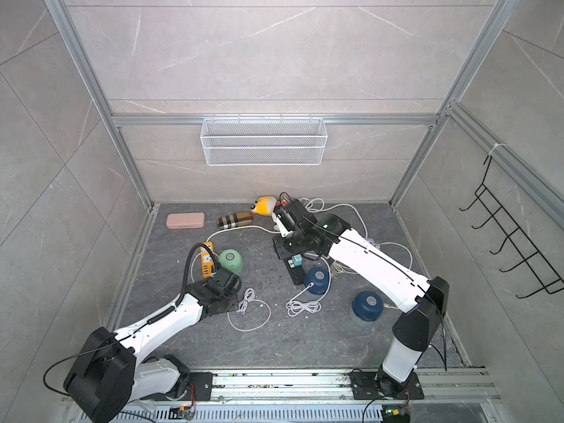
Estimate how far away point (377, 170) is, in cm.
112.7
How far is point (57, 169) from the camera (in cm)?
72.0
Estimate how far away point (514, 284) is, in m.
0.697
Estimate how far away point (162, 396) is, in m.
0.736
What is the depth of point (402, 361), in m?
0.586
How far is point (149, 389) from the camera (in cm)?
55.2
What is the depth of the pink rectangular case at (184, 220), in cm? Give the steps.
Physical size ≈ 16.9 cm
Edge pixels: (165, 220), (204, 220)
Size in the image = 204 − 165 = 39 px
Focal length ≈ 260 px
Depth = focal length × physical size / size in the image = 260 × 16.9 / 39 = 112.7 cm
